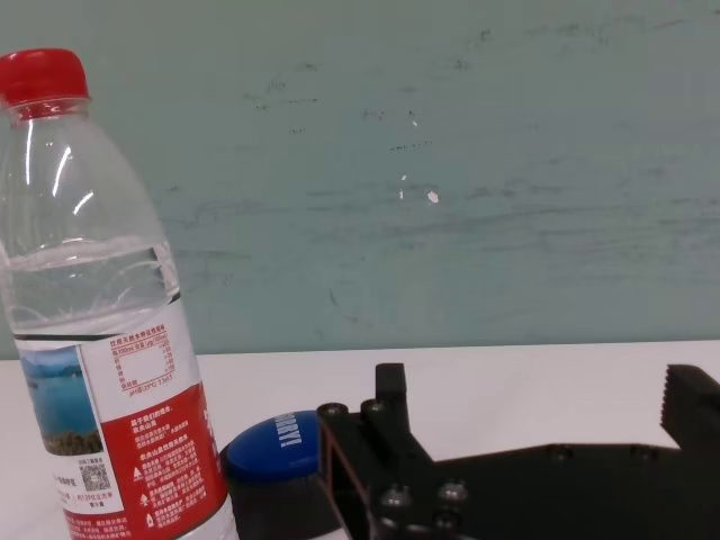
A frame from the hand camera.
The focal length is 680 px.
[request] what depth is point (425, 203) at
Report lengths in inches. Answer in a sentence.
[reply] Measured from the camera, point (425, 203) is 21.0 inches away.
[request] From where this photo was taken, how far away is point (654, 105) (inches)? Answer in a sentence.
[reply] Looking through the camera, point (654, 105) is about 17.8 inches away.
[request] how far away is point (158, 303) from the camera in this shot
Report lengths in inches. Answer in a sentence.
[reply] Looking through the camera, point (158, 303) is about 10.3 inches away.
[request] Estimate the real-world distance between point (654, 105) and point (483, 235). Report lengths in inches. Answer in a sentence.
[reply] The segment joining point (654, 105) and point (483, 235) has a length of 5.8 inches.
